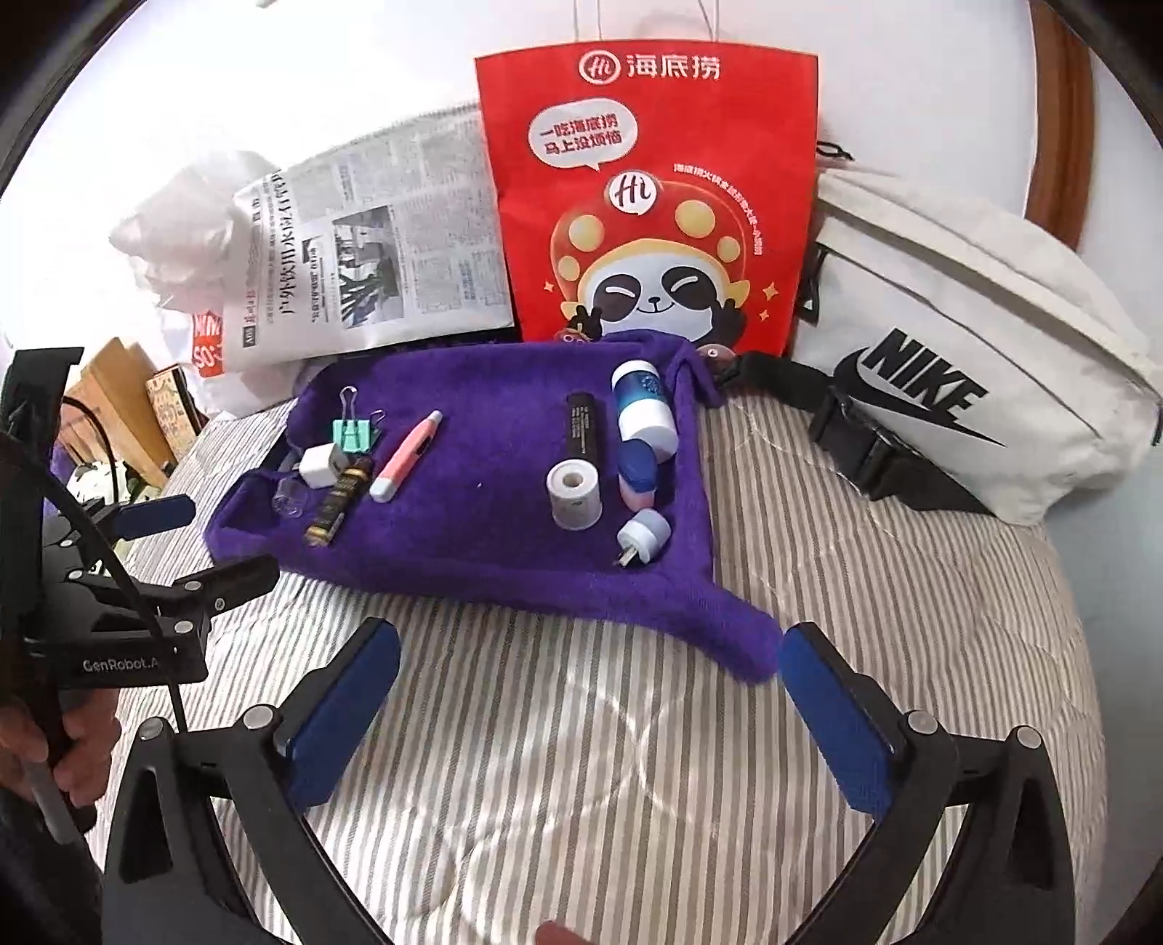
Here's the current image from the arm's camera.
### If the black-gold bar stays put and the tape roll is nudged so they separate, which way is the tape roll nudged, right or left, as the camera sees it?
Right.

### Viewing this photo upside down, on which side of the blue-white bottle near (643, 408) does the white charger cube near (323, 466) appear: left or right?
Right.

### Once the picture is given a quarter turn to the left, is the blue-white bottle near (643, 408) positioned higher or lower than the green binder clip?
Higher.

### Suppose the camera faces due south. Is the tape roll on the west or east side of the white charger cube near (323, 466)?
West.

